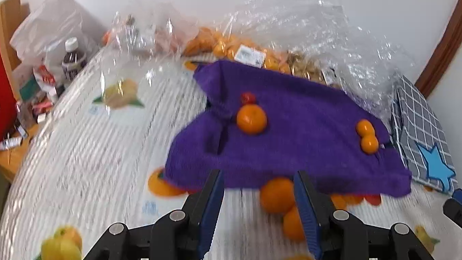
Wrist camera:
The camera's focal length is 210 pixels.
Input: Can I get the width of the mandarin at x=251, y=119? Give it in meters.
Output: 0.043 meters
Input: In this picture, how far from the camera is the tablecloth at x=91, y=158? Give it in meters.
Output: 0.188 meters
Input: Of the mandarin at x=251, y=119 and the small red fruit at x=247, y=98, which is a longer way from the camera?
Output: The small red fruit
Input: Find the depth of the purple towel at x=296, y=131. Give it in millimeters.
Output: 326 millimeters
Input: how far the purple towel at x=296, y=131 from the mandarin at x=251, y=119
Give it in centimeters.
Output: 8.7 centimeters
